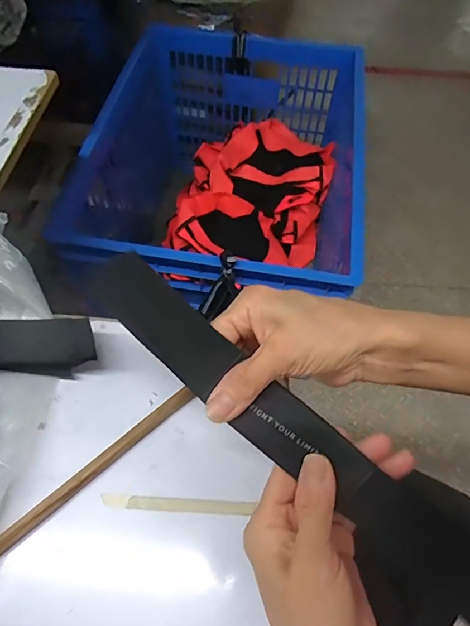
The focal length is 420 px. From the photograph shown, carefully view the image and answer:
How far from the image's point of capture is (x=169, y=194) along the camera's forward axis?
4.757 feet

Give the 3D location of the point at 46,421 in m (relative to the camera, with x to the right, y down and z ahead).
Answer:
(-0.163, 0.094, 0.365)

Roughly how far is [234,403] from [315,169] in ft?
3.564

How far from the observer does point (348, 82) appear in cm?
112.7

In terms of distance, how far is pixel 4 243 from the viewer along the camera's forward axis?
396 mm

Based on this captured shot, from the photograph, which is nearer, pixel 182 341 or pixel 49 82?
pixel 182 341

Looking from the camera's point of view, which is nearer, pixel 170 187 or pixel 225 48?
pixel 225 48

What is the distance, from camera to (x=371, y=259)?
4.381 ft

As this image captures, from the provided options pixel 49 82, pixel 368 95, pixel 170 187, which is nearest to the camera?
pixel 49 82

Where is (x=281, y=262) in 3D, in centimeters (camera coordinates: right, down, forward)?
(13.2, -14.4, 120.3)

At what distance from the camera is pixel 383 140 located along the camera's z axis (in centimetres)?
170.3

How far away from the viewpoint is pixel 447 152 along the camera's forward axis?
151.9cm

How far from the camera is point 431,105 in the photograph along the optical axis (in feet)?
5.426

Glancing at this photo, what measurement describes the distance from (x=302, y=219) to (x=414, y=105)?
84.5cm

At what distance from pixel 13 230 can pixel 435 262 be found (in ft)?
4.531

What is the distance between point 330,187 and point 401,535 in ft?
3.474

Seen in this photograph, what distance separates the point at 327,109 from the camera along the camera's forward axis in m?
1.305

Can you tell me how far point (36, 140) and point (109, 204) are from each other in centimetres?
58.3

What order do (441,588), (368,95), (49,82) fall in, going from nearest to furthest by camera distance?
(441,588) < (49,82) < (368,95)

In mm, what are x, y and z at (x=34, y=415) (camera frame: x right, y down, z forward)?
(-173, 89, 366)

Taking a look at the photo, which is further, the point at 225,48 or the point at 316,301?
the point at 225,48

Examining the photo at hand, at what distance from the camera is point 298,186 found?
1228 mm

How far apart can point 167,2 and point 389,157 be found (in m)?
0.892
